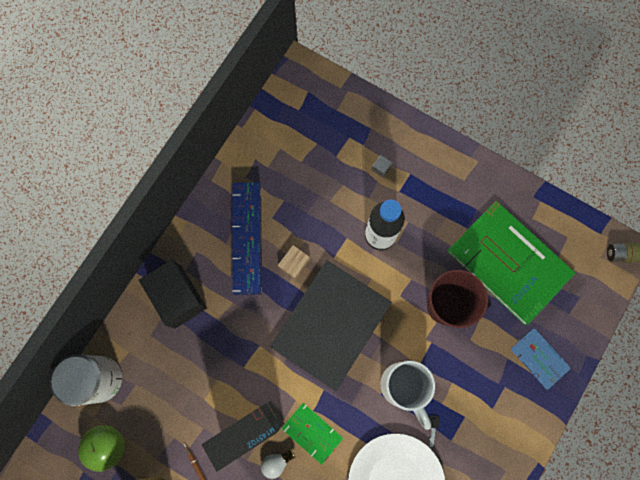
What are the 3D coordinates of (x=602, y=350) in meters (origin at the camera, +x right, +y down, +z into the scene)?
(0.464, 0.182, 1.033)

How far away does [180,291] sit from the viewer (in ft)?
3.230

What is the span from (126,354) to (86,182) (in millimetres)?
1005

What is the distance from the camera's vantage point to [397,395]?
3.333 feet

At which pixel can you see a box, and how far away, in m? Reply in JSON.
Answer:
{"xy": [243, 436], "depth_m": 0.849}

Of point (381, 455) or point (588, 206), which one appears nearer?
point (381, 455)

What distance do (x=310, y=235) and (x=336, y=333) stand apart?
0.174 m

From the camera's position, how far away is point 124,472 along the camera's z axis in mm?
998

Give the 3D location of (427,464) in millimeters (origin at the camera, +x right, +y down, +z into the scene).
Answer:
(169, 352, 986)

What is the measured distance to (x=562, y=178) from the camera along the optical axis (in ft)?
6.186

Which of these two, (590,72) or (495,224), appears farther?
(590,72)

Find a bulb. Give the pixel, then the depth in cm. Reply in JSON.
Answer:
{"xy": [276, 464], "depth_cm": 96.7}

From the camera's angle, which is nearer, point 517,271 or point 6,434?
point 6,434

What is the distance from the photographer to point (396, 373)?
40.28 inches

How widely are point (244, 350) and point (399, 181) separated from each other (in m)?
0.392

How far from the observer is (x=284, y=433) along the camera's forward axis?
1.009m

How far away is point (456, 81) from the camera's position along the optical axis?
6.407 ft

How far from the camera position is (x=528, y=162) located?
6.222ft

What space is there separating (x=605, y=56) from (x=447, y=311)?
134.1cm
